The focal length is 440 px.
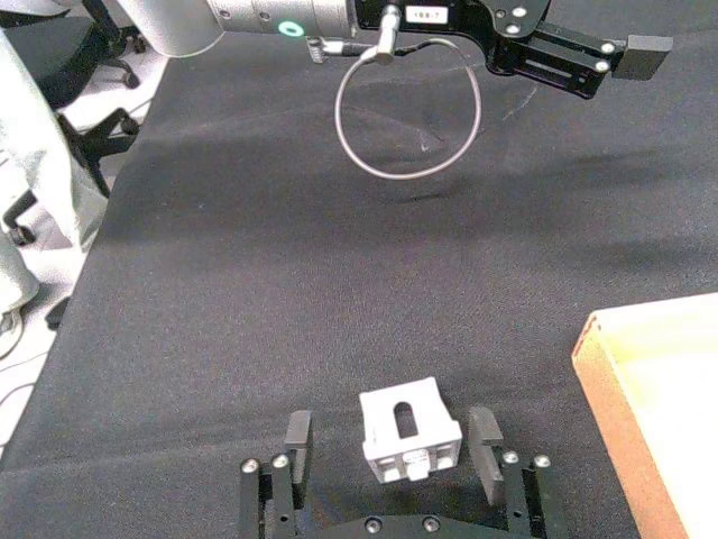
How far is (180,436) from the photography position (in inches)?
8.32

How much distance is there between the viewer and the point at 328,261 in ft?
0.869

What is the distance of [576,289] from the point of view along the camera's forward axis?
0.231m

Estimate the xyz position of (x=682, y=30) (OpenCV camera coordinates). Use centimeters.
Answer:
(26.6, -19.6, 36.0)

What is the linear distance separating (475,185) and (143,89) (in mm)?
2005

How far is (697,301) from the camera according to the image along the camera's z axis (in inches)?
6.91

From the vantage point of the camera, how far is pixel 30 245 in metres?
1.371

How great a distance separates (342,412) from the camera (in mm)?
208

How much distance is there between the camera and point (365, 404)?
19.8cm

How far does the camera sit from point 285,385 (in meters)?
0.220

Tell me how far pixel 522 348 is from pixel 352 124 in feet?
0.706

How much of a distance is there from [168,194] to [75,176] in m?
0.970

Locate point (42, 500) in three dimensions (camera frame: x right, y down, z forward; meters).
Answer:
(-0.145, 0.106, 0.202)

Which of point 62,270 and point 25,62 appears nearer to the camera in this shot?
point 25,62

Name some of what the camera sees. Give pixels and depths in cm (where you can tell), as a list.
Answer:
- table [226,292]: 26.1 cm
- angle iron [410,431]

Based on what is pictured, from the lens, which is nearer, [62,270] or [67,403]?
[67,403]

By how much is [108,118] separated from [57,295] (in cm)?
68.0

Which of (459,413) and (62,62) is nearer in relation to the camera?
(459,413)
